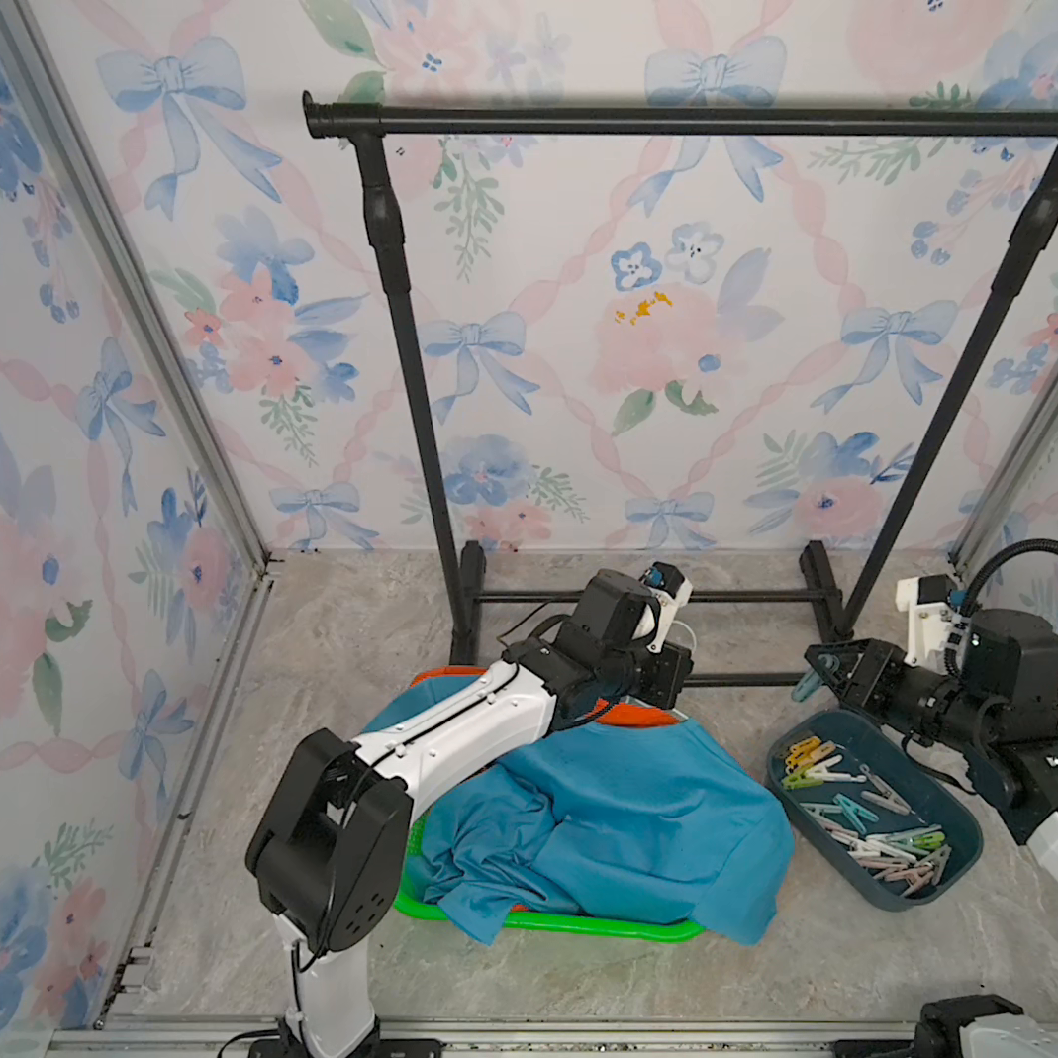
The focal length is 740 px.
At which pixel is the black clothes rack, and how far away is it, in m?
(830, 624), 1.108 m
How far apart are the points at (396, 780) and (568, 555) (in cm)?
78.9
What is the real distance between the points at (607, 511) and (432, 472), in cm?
41.4
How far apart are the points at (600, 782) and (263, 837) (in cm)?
39.1
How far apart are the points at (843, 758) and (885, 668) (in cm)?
37.3
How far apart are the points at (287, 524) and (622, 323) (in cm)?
63.7
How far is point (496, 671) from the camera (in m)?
0.628
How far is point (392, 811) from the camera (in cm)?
47.1
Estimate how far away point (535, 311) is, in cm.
95.6
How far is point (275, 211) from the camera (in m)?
0.858
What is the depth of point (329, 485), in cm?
116.9
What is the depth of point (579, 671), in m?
0.661
